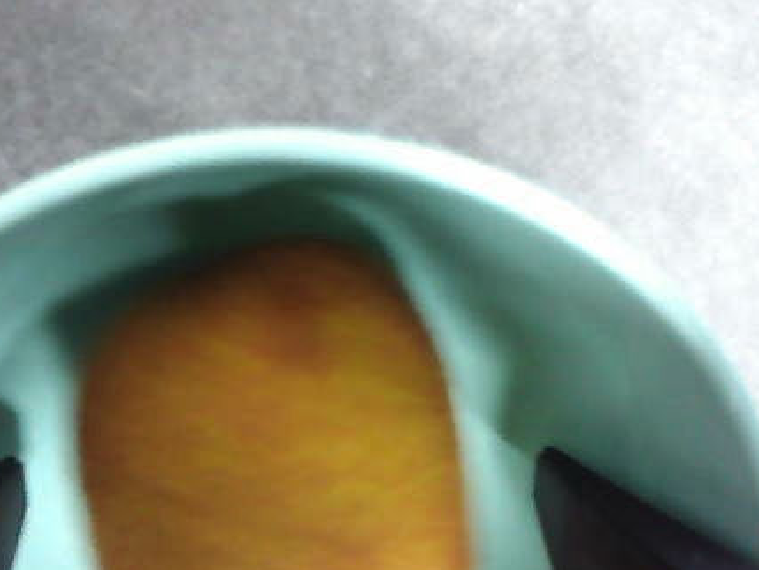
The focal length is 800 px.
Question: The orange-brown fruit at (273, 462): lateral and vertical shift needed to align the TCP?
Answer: Left: 0.2 centimeters, up: 1.5 centimeters

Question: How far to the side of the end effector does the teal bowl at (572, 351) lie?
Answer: Right: 3.7 centimeters

